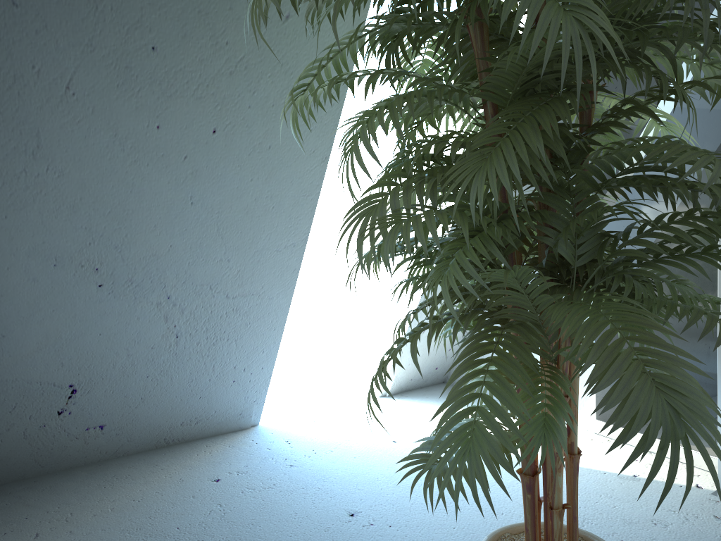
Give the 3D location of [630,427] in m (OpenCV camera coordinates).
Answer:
(0.34, 0.19, 0.78)

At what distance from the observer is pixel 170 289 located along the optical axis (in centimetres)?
215

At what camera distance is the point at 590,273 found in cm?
110

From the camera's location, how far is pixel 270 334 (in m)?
2.55

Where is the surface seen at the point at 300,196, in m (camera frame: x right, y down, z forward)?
(-0.21, -0.25, 2.14)

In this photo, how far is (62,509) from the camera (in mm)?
2171

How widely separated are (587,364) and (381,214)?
384 millimetres

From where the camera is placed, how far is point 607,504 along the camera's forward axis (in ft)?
6.58

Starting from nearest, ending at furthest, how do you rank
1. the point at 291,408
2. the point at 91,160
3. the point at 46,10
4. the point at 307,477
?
the point at 46,10, the point at 91,160, the point at 307,477, the point at 291,408

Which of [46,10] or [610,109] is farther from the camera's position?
[46,10]

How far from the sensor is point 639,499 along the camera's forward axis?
2.02 metres

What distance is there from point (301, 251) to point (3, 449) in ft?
4.32

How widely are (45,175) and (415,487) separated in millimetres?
1550

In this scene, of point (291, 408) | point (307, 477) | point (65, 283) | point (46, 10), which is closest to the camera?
point (46, 10)

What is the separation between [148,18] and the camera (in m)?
1.55

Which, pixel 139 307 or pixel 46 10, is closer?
pixel 46 10

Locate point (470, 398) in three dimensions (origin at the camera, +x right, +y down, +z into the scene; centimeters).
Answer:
(18, 21, 102)

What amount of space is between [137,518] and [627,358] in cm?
181

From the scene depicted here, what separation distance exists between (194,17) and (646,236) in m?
1.21

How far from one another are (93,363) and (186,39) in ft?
3.98

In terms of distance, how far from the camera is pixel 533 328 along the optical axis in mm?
1121

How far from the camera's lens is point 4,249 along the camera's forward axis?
1.78m

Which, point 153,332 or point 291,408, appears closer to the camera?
point 153,332
